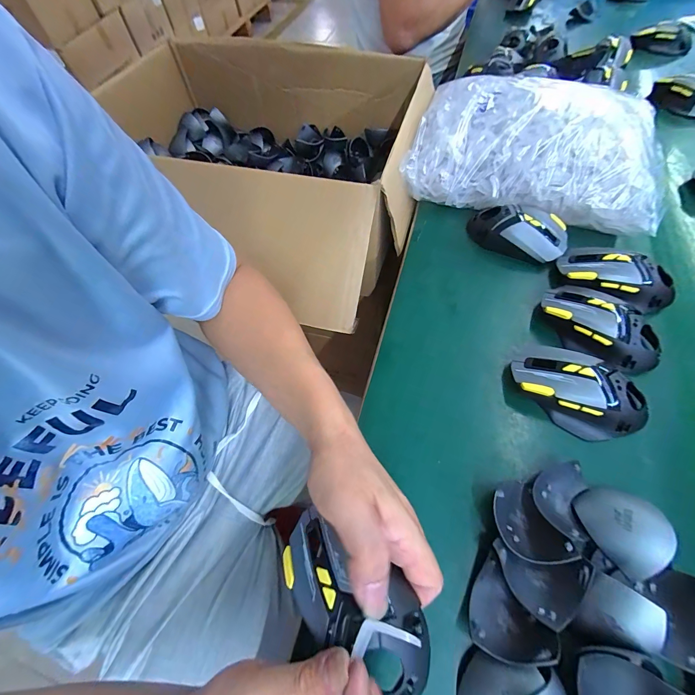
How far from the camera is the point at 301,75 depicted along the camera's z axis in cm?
60.9

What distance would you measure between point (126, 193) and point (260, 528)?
0.392m

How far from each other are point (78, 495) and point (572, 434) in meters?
0.436

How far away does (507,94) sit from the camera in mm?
447

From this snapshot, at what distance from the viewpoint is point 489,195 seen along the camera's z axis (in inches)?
17.04

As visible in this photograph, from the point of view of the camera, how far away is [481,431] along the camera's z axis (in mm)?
309

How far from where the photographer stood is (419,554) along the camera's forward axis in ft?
0.689

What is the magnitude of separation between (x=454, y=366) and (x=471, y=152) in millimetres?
294

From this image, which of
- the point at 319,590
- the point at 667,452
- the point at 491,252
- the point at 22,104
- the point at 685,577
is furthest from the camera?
the point at 491,252

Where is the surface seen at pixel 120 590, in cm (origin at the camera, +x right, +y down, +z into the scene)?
(-23.7, 25.3, 33.4)

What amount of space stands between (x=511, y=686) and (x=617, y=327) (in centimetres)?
30.5

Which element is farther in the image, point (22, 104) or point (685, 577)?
point (685, 577)

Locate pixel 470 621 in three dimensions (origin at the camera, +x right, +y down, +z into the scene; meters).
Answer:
(0.089, 0.200, 0.234)

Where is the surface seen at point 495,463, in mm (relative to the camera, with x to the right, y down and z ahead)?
(136, 107, 296)

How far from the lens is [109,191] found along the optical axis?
0.643 ft

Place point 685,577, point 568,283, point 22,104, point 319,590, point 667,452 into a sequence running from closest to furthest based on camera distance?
point 22,104, point 319,590, point 685,577, point 667,452, point 568,283

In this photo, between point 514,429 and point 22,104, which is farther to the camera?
point 514,429

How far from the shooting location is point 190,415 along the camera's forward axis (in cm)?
32.1

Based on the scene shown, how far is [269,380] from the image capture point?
303 mm

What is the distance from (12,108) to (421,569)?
1.090 ft

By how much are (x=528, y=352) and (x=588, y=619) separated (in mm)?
213

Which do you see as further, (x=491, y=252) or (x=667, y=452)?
(x=491, y=252)

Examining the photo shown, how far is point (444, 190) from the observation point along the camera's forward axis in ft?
1.449
